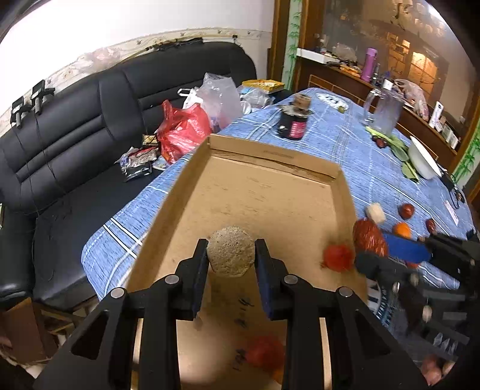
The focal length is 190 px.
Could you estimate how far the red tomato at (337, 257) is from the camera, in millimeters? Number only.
157
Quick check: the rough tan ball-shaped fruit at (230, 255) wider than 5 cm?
no
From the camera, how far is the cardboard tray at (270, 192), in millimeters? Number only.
236
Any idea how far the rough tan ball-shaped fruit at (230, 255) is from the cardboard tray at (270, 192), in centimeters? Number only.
14.9
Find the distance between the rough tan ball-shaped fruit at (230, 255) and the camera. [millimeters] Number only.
102
